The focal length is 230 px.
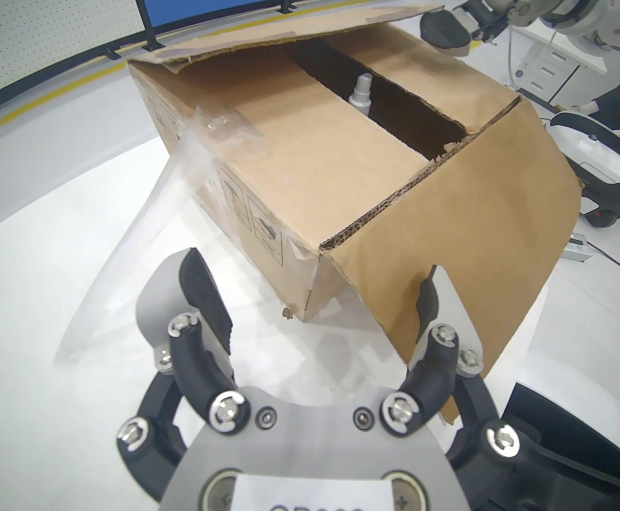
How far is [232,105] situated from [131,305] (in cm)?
23.2

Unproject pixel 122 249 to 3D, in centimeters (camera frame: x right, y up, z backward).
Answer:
(-22.5, 0.7, -25.9)

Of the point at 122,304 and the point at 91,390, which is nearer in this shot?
the point at 91,390

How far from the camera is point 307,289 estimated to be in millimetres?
161

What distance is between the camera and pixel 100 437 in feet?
0.623

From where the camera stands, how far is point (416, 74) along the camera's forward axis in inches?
8.90

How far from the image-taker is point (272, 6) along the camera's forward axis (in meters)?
2.165

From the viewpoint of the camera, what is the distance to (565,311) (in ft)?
3.260

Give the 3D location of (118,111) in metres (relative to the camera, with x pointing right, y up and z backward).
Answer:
(-1.167, 0.852, -1.280)

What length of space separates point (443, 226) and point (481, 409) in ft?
0.356

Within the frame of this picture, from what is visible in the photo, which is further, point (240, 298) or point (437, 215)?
point (240, 298)

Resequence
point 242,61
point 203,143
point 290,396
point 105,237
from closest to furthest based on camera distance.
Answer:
point 203,143 → point 242,61 → point 290,396 → point 105,237

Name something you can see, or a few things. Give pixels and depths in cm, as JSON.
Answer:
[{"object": "white spray bottle", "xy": [360, 93], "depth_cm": 24.2}]

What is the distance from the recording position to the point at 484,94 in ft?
0.705

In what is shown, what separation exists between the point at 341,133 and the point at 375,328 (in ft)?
0.669

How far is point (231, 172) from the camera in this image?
0.135 m

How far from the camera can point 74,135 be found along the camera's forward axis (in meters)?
1.155
